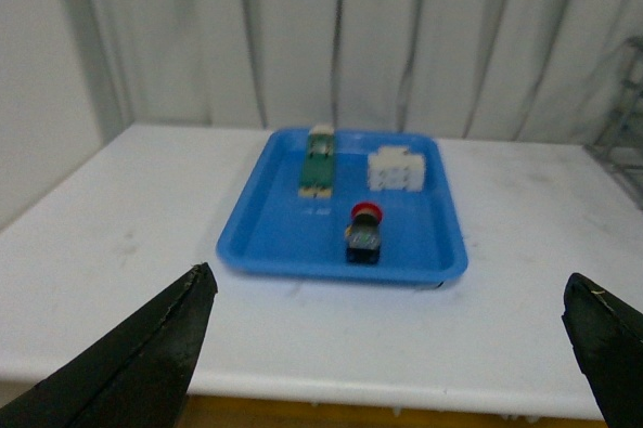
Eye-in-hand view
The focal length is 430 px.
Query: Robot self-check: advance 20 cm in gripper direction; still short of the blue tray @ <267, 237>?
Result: yes
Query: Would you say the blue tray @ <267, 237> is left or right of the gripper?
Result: left
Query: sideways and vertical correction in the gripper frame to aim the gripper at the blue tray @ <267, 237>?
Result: 9.8 cm to the left, 25.0 cm down
